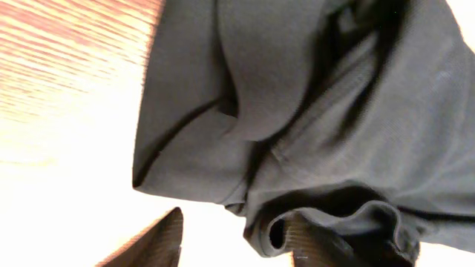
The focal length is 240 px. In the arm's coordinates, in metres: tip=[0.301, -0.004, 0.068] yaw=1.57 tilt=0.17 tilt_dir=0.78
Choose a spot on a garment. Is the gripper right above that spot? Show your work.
Garment: pixel (307, 122)
Spot straight below the gripper: (225, 133)
Gap right in the image ≈ 0.043 m
Gap up in the image ≈ 0.017 m
Image right, in the arm's axes = (cos(yaw), sin(yaw)) = (cos(1.57), sin(1.57)) = (0.001, 1.000)
Image up, in the arm's axes = (-sin(yaw), cos(yaw)) = (-1.000, 0.001)
Move = gap right * image right + gap up * image up = 0.043 * (0.001, 1.000) + 0.017 * (-1.000, 0.001) = (-0.017, 0.043) m
Goal = tip + move = (0.301, -0.004) + (-0.017, 0.043) = (0.284, 0.039) m
Length of the move = sqrt((-0.017)^2 + 0.043^2) = 0.046 m
Lined up (within 0.02 m)? 0.046 >= 0.02, so no
